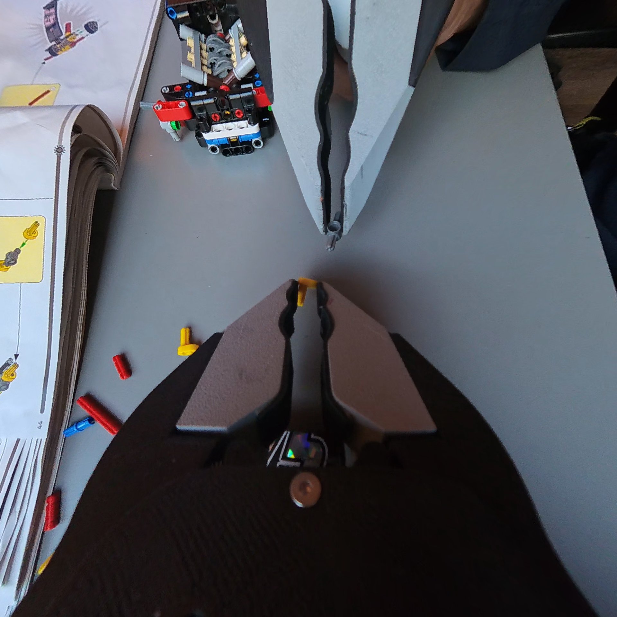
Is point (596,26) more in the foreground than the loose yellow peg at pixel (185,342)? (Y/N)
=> N
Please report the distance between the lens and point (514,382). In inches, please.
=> about 5.6 in
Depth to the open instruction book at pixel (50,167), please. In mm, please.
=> about 150 mm
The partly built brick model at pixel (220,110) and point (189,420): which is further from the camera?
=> the partly built brick model at pixel (220,110)
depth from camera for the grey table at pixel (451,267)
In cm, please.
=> about 16.3 cm
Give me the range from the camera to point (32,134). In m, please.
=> about 0.153 m
